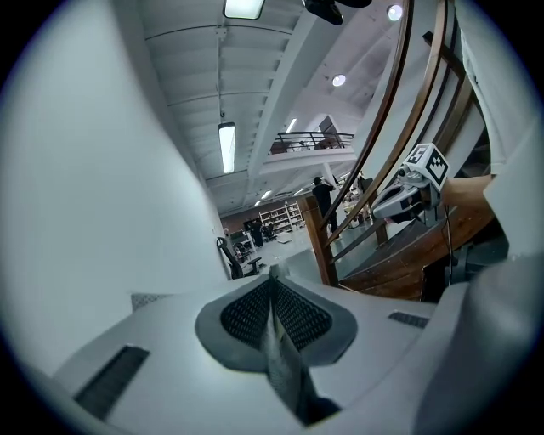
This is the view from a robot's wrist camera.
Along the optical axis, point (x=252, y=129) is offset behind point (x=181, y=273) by 117 cm.
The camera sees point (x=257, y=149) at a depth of 211 cm.
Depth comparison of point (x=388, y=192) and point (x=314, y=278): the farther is point (x=314, y=278).
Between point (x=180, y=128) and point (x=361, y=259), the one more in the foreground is point (x=180, y=128).
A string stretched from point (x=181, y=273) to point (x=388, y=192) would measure 94 cm.
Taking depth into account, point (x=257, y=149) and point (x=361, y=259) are 266 cm apart.
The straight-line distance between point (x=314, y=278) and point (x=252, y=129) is 264 cm.
